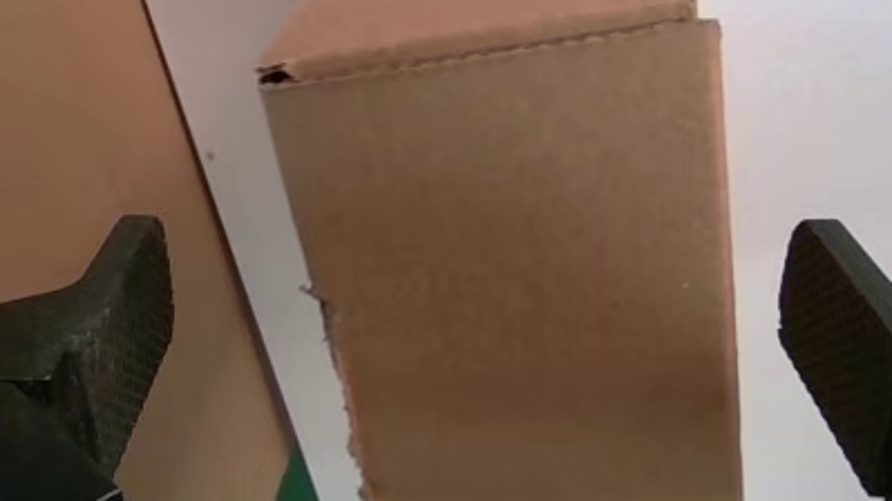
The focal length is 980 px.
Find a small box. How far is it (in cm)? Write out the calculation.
Position in the image: (513, 300)
Opposite edges: (305, 260), (729, 236)
Size in the image = sqrt((729 - 305)**2 + (260 - 236)**2) = 425 px
Physical size ~ 5.1 cm
Depth = focal length * physical size / size in the image = 980 * 5.1 / 425 = 11.8 cm
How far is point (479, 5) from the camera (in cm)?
11.6
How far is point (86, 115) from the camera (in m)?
0.316
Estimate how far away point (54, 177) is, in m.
0.285
